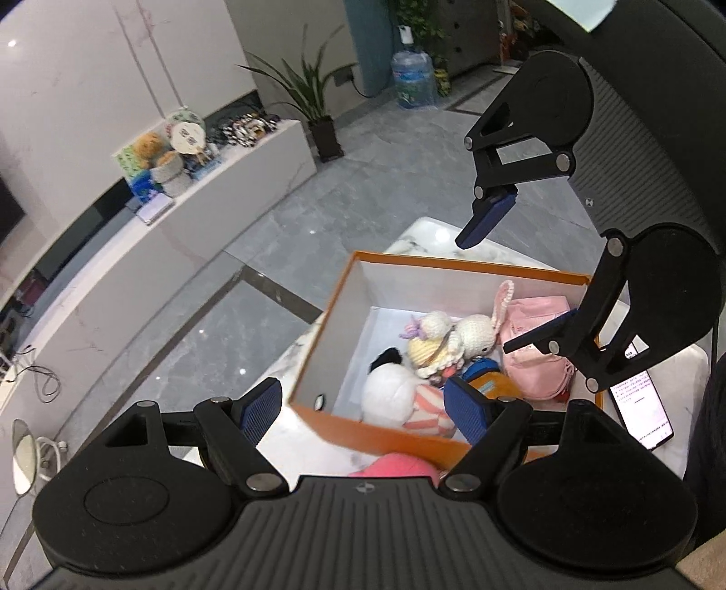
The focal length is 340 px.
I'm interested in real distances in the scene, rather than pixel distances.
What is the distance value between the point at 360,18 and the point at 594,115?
2204mm

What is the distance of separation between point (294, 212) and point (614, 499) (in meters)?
1.473

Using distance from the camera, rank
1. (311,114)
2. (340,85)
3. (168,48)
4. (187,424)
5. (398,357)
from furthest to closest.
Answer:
1. (340,85)
2. (311,114)
3. (168,48)
4. (398,357)
5. (187,424)

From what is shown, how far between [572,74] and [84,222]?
5.247 ft

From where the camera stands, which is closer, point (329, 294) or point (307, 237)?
point (329, 294)

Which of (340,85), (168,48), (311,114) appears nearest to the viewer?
(168,48)

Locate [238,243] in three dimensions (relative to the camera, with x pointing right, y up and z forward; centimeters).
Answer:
(-54.1, 25.7, 136.1)

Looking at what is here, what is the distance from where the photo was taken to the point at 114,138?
0.954m

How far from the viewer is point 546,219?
1.109 metres

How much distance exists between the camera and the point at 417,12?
155.0cm

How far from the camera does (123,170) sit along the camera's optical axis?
103.9 cm

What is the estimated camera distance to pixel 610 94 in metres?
0.078

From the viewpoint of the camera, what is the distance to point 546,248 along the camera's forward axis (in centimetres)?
102.7

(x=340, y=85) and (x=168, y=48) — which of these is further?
(x=340, y=85)

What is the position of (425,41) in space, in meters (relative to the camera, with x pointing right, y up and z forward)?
(0.380, 1.686, 1.694)

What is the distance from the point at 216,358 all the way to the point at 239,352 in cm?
8.8

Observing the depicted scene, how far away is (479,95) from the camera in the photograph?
192.6cm

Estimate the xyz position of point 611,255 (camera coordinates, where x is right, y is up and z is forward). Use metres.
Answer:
(0.093, 0.018, 0.104)

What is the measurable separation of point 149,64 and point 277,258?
101.8cm

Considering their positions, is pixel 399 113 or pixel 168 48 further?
pixel 399 113

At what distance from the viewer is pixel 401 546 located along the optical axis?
45mm

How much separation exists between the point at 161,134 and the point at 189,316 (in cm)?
75.8

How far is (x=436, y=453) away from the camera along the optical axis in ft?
0.910
